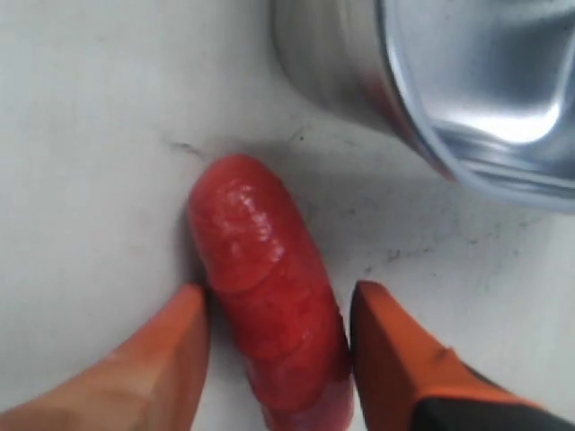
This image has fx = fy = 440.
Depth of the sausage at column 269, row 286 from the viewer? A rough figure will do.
99 millimetres
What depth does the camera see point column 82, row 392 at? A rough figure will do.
67 millimetres
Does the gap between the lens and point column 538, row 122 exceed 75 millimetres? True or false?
True
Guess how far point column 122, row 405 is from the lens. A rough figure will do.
63 millimetres
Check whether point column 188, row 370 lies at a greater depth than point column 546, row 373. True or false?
False
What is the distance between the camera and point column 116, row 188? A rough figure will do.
106 millimetres
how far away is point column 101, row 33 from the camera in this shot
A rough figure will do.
98 millimetres
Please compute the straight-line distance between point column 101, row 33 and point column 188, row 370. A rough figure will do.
75 millimetres
